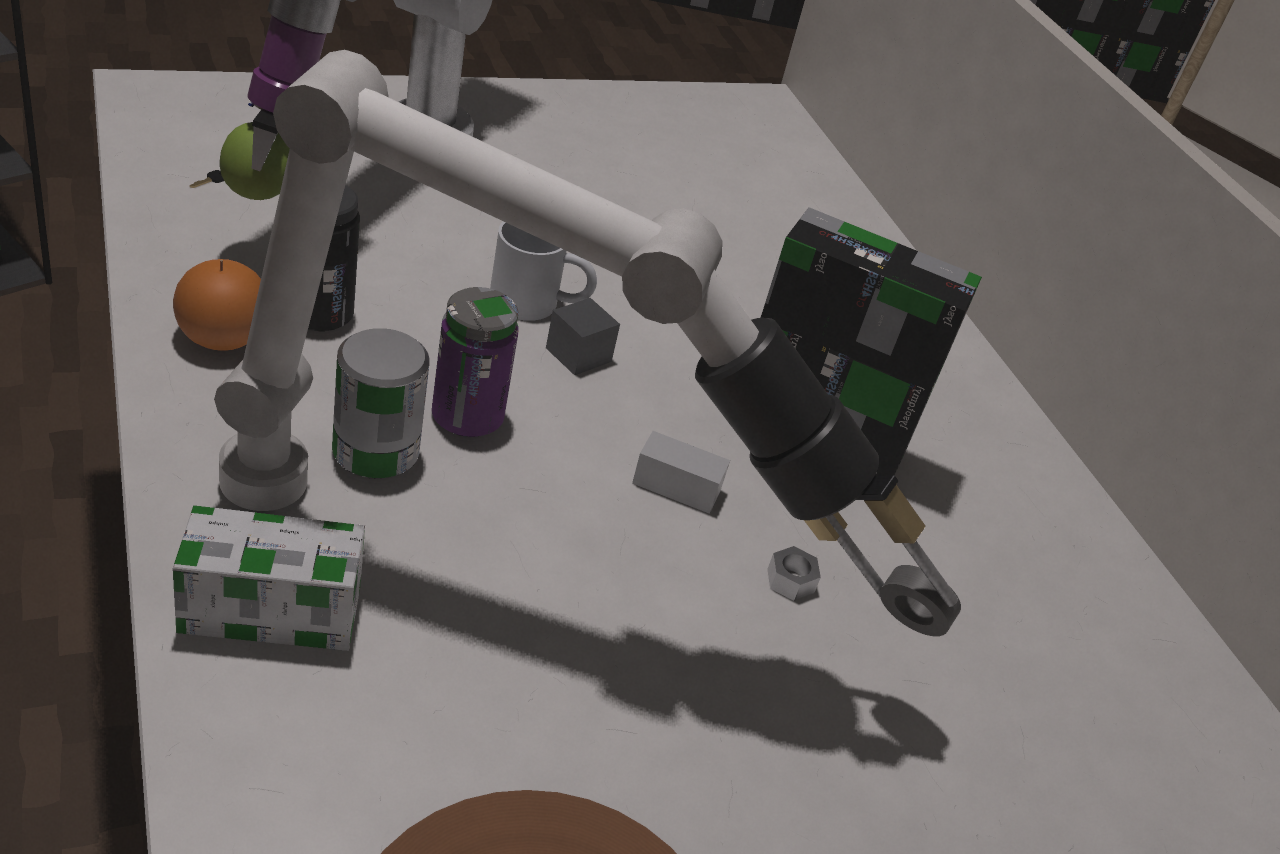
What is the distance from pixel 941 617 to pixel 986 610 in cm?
21.0

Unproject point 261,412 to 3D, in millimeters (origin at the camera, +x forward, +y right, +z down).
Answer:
(1001, -286, -11)

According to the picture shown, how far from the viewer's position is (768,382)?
861mm

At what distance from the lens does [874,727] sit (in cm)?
102.5

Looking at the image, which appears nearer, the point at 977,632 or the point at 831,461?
the point at 831,461

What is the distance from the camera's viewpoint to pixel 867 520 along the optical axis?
1.202m

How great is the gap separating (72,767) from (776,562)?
3.466 ft

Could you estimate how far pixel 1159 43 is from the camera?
3841mm

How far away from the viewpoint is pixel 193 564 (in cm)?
92.5

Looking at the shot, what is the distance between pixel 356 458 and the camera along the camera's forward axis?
110.3 cm

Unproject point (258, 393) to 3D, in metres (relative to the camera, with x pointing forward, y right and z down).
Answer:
(0.990, -0.285, -0.025)

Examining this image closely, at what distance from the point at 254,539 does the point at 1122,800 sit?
26.87 inches

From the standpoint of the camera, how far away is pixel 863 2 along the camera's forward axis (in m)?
1.646

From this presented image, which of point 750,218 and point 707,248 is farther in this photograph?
point 750,218

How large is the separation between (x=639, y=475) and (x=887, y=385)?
234 millimetres

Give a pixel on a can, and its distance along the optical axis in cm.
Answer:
(379,402), 106.1 cm

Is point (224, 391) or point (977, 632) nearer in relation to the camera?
point (224, 391)

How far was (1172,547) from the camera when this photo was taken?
4.010 ft
